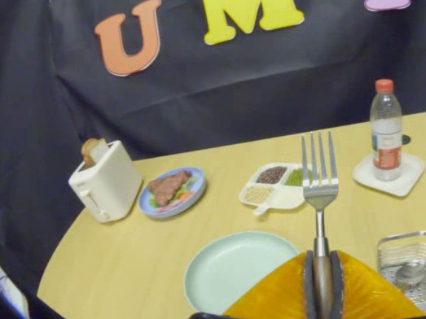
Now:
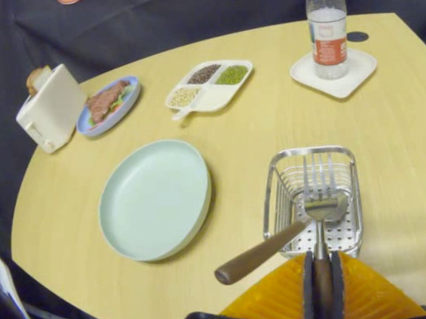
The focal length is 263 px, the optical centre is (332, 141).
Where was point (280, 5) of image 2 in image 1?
[328, 109]
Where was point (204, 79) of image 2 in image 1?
[273, 179]
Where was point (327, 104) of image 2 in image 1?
[390, 202]
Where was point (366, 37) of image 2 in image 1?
[408, 139]
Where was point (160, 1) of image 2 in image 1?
[214, 96]
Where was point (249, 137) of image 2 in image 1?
[329, 230]
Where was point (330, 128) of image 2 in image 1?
[397, 222]
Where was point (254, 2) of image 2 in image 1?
[303, 105]
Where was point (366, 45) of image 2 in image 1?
[410, 147]
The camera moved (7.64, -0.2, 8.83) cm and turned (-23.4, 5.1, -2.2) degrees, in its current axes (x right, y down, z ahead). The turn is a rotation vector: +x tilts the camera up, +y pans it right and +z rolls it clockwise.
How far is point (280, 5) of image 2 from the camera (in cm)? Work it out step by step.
In image 1: (328, 109)
Lens distortion: too large to triangulate
Depth by eye ≈ 70.2 cm
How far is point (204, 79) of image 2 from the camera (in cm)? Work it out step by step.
In image 1: (273, 179)
Lens distortion: too large to triangulate
Depth by eye ≈ 47.5 cm
